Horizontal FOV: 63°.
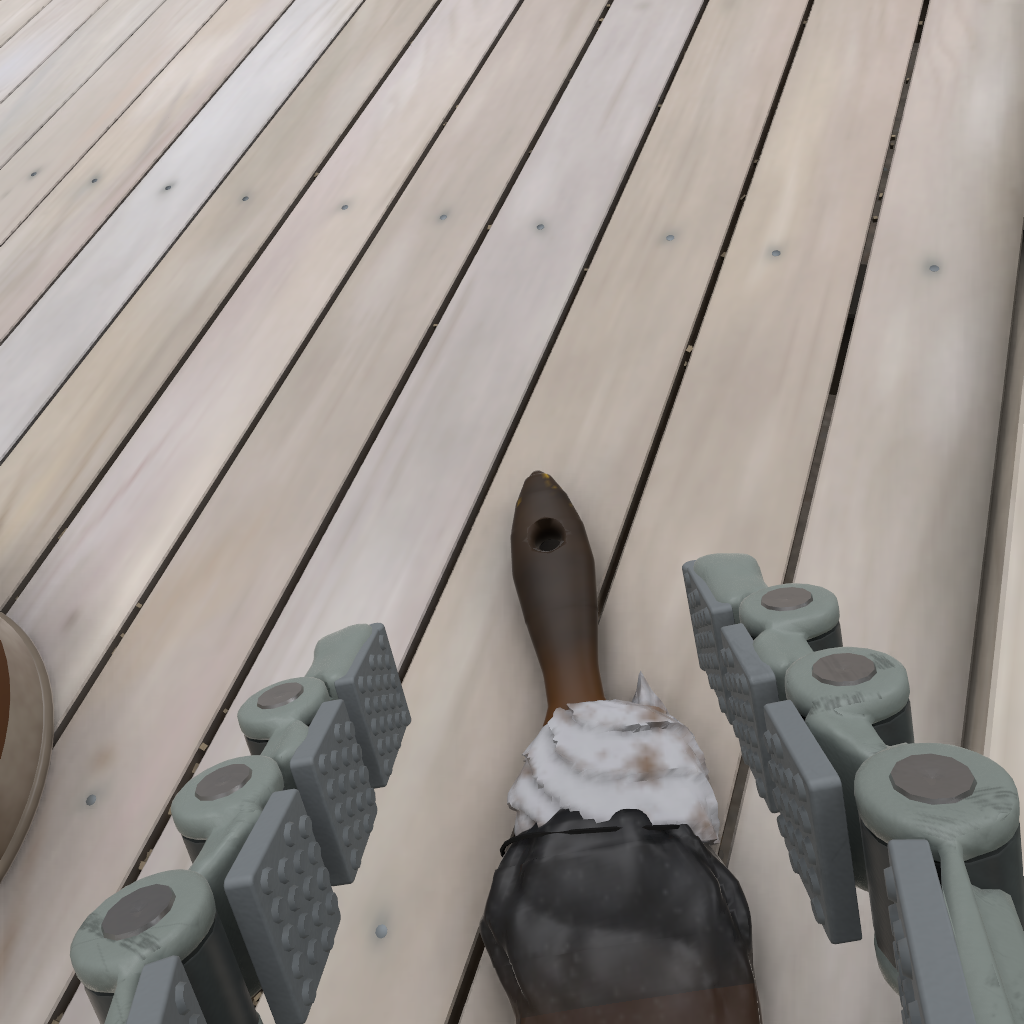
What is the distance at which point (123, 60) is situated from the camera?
1.929ft

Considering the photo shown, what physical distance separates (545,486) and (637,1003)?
0.542 ft

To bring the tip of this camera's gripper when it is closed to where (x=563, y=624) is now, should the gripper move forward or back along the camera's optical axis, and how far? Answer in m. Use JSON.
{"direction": "forward", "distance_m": 0.126}

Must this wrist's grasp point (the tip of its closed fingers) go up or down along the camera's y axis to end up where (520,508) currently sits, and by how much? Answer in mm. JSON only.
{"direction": "up", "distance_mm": 32}

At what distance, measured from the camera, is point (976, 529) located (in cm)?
28.4

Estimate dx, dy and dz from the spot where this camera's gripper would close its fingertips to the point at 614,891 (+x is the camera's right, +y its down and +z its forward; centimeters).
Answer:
(2.2, 7.0, 7.5)

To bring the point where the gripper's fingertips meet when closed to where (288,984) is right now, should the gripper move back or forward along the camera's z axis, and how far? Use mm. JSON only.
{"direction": "back", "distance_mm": 47}

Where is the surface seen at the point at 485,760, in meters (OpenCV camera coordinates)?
(-0.009, 0.082, 0.273)

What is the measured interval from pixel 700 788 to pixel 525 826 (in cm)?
5.2

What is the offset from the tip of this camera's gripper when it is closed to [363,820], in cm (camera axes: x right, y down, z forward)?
(-2.9, 1.9, -1.4)

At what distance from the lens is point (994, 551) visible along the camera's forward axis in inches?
10.64

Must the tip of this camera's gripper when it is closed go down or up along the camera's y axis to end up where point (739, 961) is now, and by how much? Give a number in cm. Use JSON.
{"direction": "down", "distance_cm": 8.4}

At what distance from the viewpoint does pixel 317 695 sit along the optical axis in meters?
0.136

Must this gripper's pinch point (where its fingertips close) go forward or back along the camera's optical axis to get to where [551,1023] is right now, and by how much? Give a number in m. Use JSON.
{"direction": "forward", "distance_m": 0.064}

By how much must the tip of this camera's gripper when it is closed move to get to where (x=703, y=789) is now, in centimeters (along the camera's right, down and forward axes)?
(5.0, 4.9, 9.3)

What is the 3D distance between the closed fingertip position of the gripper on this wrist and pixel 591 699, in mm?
117

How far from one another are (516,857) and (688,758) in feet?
0.186

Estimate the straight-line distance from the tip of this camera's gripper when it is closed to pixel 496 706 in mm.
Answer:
141

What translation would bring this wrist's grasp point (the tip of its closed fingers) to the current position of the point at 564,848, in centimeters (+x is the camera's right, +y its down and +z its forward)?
(0.9, 6.3, 8.4)

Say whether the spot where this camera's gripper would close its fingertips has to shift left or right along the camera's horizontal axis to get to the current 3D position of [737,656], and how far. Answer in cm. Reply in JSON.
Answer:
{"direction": "right", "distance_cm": 2.7}
